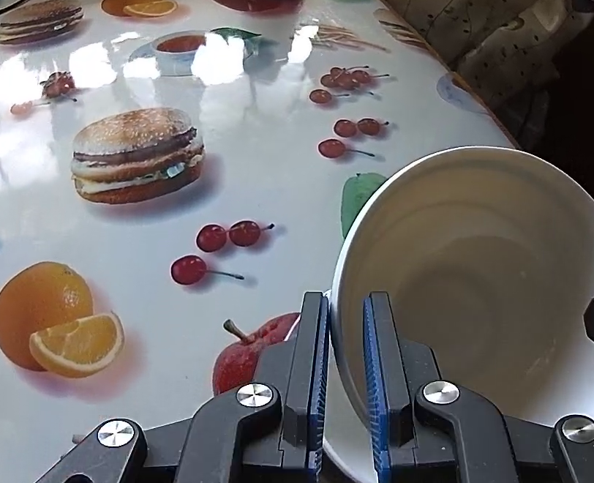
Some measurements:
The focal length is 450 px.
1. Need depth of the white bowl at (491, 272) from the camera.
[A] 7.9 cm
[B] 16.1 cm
[B] 16.1 cm
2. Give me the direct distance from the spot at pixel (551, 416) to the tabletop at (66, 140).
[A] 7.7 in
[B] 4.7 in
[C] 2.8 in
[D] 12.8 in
[D] 12.8 in
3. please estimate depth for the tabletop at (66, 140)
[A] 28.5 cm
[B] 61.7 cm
[A] 28.5 cm
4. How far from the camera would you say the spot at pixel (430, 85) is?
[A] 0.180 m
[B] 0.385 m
[B] 0.385 m
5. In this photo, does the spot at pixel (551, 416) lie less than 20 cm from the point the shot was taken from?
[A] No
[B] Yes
[B] Yes
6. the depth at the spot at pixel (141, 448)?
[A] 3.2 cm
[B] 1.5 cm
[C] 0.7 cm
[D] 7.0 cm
[D] 7.0 cm
